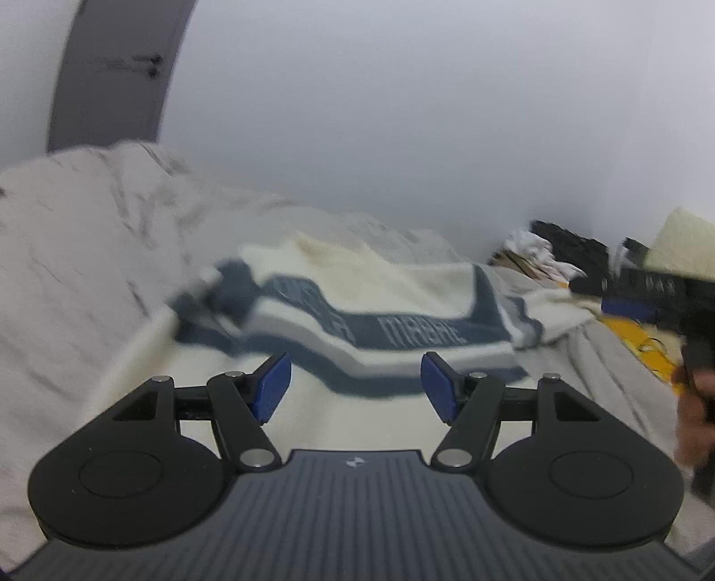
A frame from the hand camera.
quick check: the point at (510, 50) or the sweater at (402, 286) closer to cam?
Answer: the sweater at (402, 286)
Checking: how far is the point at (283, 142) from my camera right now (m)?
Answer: 1.168 m
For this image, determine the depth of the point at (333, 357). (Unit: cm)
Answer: 36.0 cm
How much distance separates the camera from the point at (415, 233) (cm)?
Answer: 93.2 cm
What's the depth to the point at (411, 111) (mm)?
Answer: 1070 mm
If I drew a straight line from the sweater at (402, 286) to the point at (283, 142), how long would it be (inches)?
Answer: 33.5 in
